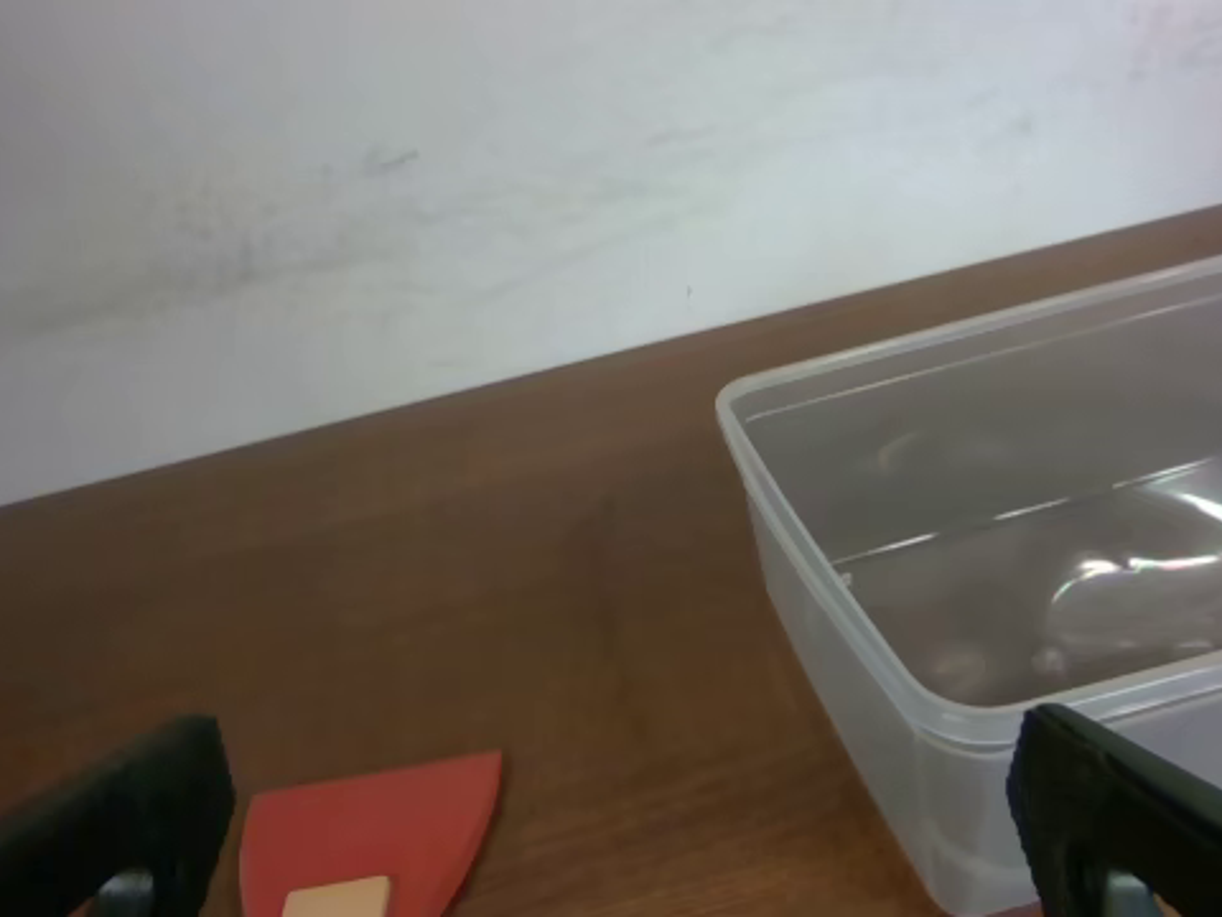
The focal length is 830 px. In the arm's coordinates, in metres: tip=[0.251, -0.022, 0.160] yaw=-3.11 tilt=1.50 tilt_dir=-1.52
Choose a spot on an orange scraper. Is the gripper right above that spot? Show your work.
Orange scraper: pixel (360, 844)
Where the gripper would land: below the image
Error right in the image: about -0.123 m
Error up in the image: about 0.113 m
Image right, in the arm's axes = (cos(yaw), sin(yaw)) = (cos(-3.11), sin(-3.11)) = (-1.000, -0.032)
Image up, in the arm's axes = (-sin(yaw), cos(yaw)) = (0.032, -1.000)
Move = error right * image right + error up * image up = -0.123 * (-1.000, -0.032) + 0.113 * (0.032, -1.000) = (0.127, -0.109) m
Target = tip + move = (0.251, -0.022) + (0.127, -0.109) = (0.378, -0.131) m
Distance to move = sqrt(0.127^2 + (-0.109)^2) = 0.167 m
Lined up (within 0.02 m)? 0.167 >= 0.02, so no
